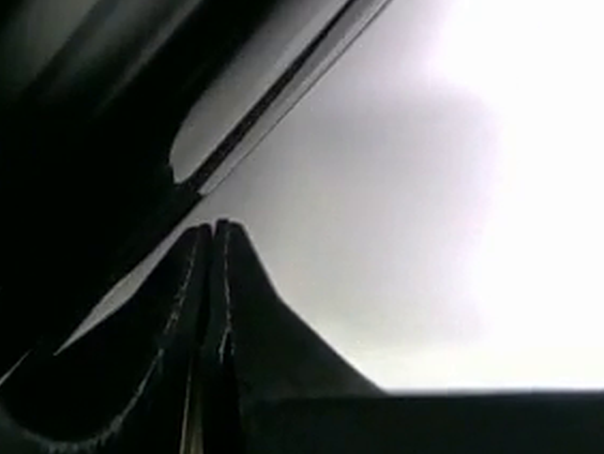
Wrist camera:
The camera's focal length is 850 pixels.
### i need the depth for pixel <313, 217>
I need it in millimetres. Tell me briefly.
From the lens, pixel <313, 217> is about 206 mm away.

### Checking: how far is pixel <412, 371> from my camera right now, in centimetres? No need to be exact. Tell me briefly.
Looking through the camera, pixel <412, 371> is about 21 cm away.

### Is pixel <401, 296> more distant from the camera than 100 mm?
Yes.

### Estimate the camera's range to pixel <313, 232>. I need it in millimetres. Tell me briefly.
Seen from the camera, pixel <313, 232> lies at a depth of 207 mm.

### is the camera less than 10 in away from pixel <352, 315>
Yes.

